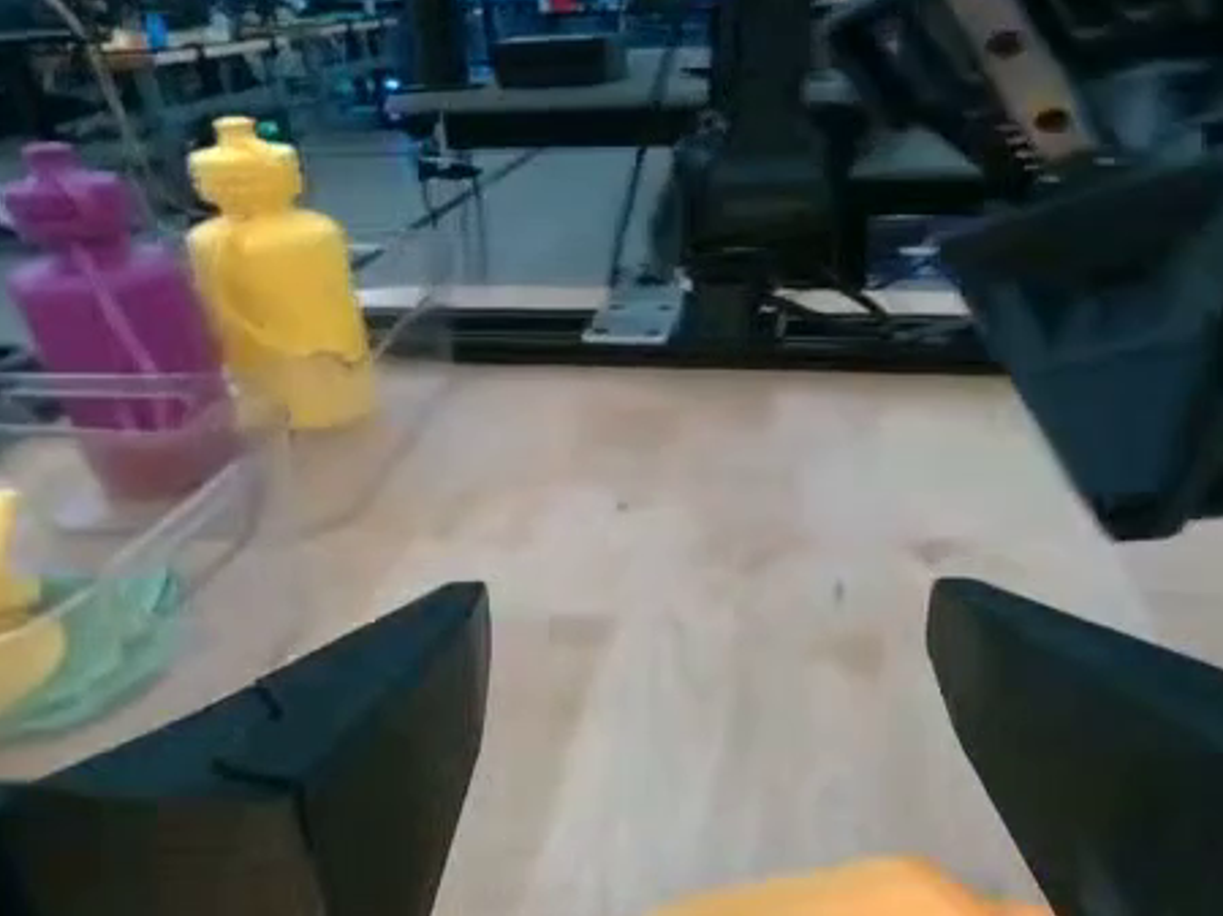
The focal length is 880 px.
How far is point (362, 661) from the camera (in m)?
0.079
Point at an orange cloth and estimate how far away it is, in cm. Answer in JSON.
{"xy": [879, 903], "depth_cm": 24.9}
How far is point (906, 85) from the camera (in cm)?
19.5
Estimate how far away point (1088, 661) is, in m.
0.077
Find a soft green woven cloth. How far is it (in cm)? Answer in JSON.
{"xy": [58, 705], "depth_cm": 34.3}
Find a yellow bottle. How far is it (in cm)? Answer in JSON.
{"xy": [270, 251], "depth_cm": 49.8}
